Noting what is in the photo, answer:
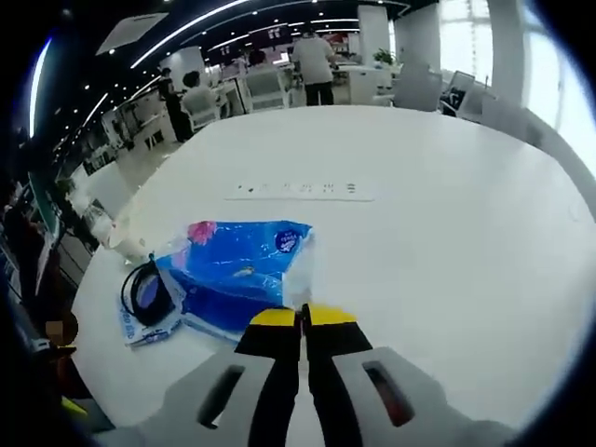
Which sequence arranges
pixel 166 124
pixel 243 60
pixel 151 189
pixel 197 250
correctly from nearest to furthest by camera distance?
pixel 197 250 < pixel 151 189 < pixel 243 60 < pixel 166 124

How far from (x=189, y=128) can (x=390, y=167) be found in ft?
11.246

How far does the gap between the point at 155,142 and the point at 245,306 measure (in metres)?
5.326

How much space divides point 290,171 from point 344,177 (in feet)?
0.383

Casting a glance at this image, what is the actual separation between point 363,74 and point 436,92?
119.6 cm

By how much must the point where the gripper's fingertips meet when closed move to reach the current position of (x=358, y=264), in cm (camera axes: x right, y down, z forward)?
(6.5, 0.2, 11.7)

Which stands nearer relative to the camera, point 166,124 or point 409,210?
point 409,210

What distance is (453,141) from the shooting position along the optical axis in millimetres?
443

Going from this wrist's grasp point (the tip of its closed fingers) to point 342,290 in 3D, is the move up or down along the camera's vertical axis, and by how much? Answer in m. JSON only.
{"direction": "down", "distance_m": 0.029}

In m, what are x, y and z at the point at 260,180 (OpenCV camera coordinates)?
(-0.087, -0.087, 0.409)

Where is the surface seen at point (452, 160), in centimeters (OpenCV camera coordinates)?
(38.3, -15.2, 37.3)

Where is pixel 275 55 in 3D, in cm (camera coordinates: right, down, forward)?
(-34.4, -222.0, 193.3)

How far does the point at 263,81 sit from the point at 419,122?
1898mm

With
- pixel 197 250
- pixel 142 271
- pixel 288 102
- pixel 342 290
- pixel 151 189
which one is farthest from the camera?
pixel 288 102

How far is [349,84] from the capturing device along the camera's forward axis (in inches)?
85.23

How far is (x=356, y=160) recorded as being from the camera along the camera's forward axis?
0.410 metres

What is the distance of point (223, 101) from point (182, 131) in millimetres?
952

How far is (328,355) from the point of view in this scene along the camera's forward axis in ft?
0.204

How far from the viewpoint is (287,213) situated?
1.079ft

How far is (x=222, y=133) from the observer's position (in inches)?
27.12

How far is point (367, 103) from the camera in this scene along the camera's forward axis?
230.3cm

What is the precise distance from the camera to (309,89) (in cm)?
208.9

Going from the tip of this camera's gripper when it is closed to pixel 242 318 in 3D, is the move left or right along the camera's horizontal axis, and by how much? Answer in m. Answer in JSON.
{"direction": "left", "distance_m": 0.051}

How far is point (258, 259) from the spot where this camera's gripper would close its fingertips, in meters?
0.050

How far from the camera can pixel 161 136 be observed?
3.506 m

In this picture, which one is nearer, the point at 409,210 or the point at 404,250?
the point at 404,250

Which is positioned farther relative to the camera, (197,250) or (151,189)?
(151,189)
